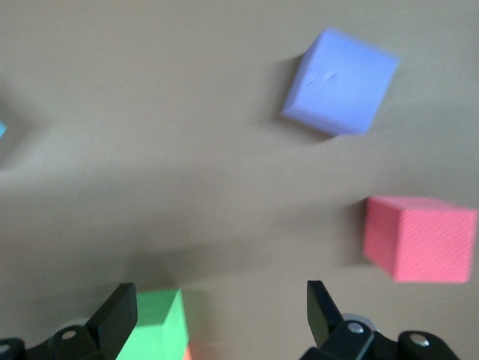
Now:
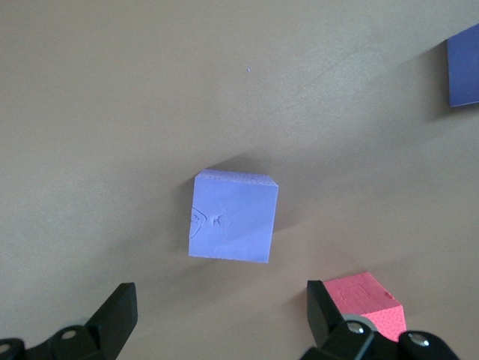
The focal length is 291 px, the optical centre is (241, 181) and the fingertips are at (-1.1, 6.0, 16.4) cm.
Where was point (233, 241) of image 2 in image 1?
[339, 103]
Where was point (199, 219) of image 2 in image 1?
[314, 73]
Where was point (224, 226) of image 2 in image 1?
[335, 86]
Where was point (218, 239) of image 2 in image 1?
[326, 97]
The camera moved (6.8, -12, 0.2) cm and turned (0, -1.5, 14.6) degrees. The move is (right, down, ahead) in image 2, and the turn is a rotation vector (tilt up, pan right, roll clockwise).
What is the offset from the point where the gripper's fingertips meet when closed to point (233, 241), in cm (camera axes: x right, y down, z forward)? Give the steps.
Match in image 1: (339, 103)
Lens distortion: small
With the camera's turn undone = (339, 103) rotated by (0, 1.5, -14.6) degrees = (324, 79)
Shift in y = 79 − 241 = -162 px
Pixels from centre = 79 − 181 = -102 px
Depth = (focal length × move down − pixels from centre × move ahead) ÷ shift = (291 × (-12) − (-102) × 0.2) ÷ (-162) = (-3492 − (-20.4)) ÷ (-162) = -3471.6 ÷ (-162) = 21.4 cm
Right of the camera = (x − centre x) × depth ÷ focal length = (233 − 241) × 21.4 ÷ 291 = -0.6 cm
Down from the camera = (y − centre y) × depth ÷ focal length = (241 − 181) × 21.4 ÷ 291 = 4.4 cm
From the fingertips = (right, down, depth) − fingertips = (-0.6, 4.4, 21.4) − (-1.1, 6.0, 16.4) = (0.5, -1.6, 5.0) cm
Between the fingers? no
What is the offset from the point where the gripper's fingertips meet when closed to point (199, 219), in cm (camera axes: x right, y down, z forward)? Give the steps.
Match in image 1: (314, 73)
Lens distortion: small
With the camera's turn undone = (314, 73) rotated by (0, 1.5, -14.6) degrees = (292, 56)
Shift in y = 56 − 219 = -163 px
Pixels from centre = 56 − 181 = -125 px
Depth = (focal length × move down − pixels from centre × move ahead) ÷ shift = (291 × (-12) − (-125) × 0.2) ÷ (-163) = (-3492 − (-25)) ÷ (-163) = -3467 ÷ (-163) = 21.3 cm
Right of the camera = (x − centre x) × depth ÷ focal length = (199 − 241) × 21.3 ÷ 291 = -3.1 cm
Down from the camera = (y − centre y) × depth ÷ focal length = (219 − 181) × 21.3 ÷ 291 = 2.8 cm
From the fingertips = (right, down, depth) − fingertips = (-3.1, 2.8, 21.3) − (-1.1, 6.0, 16.4) = (-2.0, -3.2, 4.9) cm
Between the fingers? no
